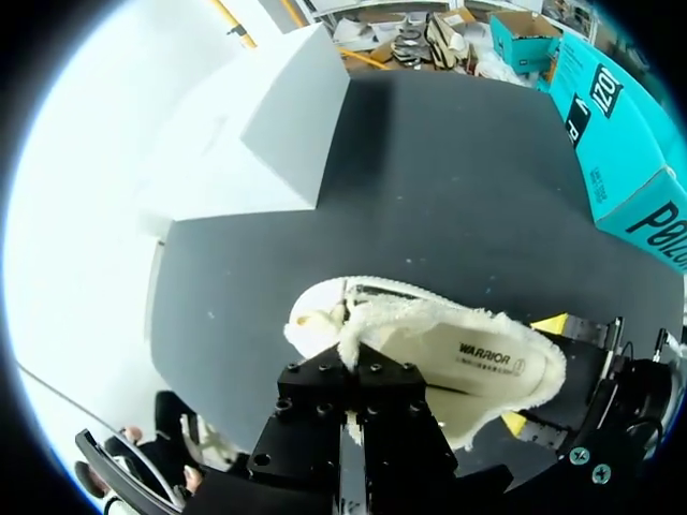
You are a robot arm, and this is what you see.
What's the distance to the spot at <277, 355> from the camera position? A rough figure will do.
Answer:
approximately 249 mm
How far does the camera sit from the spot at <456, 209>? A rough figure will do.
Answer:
approximately 221 mm
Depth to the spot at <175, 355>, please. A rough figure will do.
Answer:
approximately 319 mm
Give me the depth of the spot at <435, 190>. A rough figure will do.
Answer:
approximately 232 mm
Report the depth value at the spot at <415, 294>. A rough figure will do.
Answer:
approximately 207 mm
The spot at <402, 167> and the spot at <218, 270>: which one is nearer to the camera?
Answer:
the spot at <402, 167>
